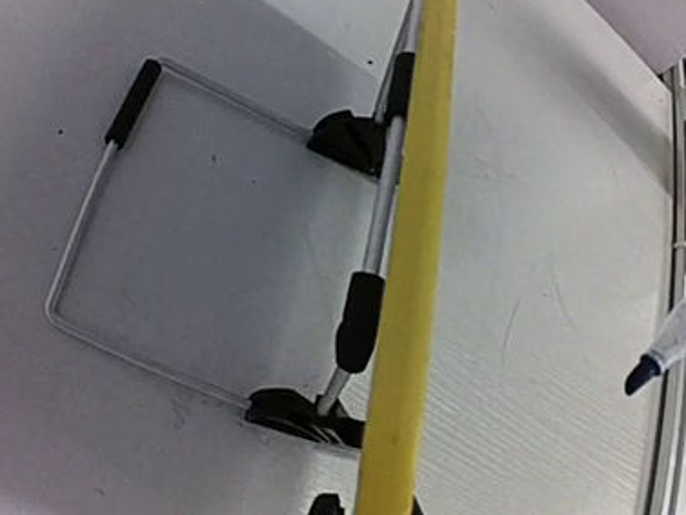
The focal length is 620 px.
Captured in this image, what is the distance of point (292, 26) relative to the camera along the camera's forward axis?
37.4 cm

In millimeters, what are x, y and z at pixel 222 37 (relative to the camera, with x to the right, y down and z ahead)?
(-71, -127, 342)

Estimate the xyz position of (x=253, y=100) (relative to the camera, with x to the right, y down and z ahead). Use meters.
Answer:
(-0.050, -0.087, 0.337)

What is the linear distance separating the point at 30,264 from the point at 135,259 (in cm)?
4.9

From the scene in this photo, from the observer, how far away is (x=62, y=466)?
22.5 centimetres

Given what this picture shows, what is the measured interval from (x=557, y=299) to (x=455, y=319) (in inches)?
3.87

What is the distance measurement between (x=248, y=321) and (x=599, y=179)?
34.9cm

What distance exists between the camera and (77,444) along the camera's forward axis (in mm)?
232

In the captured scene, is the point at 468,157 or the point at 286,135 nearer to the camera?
the point at 286,135

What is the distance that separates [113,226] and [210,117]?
84 mm

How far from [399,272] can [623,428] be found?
1.318 ft

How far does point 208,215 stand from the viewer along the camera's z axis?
300 mm

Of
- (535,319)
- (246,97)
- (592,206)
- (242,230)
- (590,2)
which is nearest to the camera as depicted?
(242,230)

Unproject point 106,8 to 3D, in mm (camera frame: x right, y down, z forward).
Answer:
(-133, -135, 307)

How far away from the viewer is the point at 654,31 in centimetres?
65.4

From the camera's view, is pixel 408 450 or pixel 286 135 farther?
pixel 286 135

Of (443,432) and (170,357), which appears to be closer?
(170,357)

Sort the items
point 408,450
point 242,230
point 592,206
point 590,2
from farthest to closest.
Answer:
point 590,2 > point 592,206 > point 242,230 > point 408,450

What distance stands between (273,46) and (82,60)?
120mm

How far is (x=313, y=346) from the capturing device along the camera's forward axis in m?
0.304

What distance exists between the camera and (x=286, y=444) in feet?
0.916

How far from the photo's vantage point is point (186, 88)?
0.317 m

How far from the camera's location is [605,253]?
46.1cm
